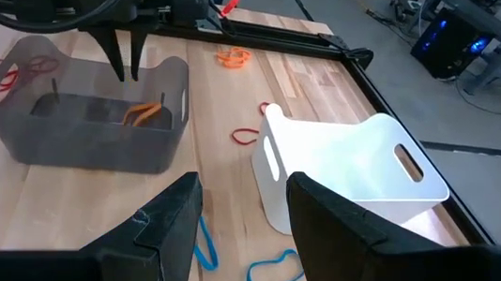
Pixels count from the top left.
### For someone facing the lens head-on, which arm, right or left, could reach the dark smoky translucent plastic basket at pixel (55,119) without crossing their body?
right

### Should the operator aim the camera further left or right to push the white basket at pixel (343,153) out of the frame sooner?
left

